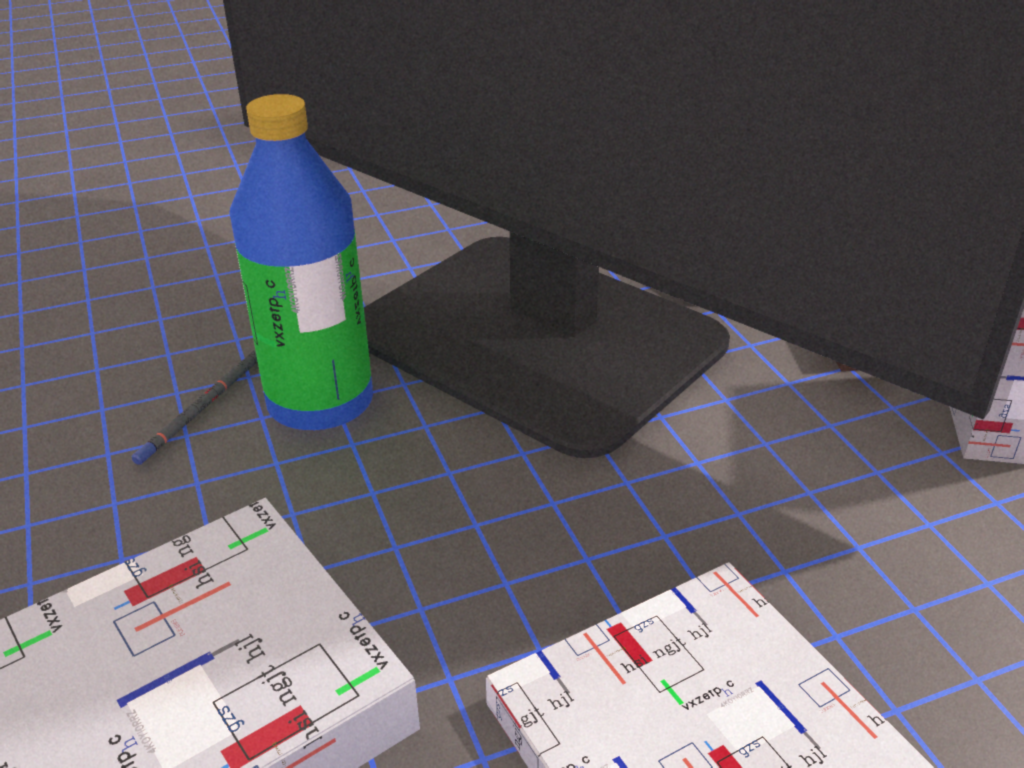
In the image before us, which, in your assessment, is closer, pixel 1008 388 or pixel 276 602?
pixel 276 602

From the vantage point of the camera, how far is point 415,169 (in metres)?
0.710

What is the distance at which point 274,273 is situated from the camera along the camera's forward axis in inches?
22.74

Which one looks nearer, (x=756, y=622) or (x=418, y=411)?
(x=756, y=622)

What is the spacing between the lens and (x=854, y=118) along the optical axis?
1.612ft

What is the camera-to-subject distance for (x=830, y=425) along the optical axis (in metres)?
0.642

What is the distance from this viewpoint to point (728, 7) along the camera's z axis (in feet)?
1.659

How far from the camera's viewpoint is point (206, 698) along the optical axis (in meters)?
0.447

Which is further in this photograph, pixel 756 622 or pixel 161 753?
pixel 756 622

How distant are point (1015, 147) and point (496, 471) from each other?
0.314 metres

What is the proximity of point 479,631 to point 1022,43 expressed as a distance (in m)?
0.353

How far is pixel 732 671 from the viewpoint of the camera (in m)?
0.474

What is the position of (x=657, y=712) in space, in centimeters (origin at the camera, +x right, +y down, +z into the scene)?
(6.3, 14.2, 45.7)

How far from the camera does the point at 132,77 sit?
1.108 m

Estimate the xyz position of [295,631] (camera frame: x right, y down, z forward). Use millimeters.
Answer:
(-97, 111, 475)

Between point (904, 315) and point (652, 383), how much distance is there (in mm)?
177

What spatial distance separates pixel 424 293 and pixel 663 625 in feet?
1.099
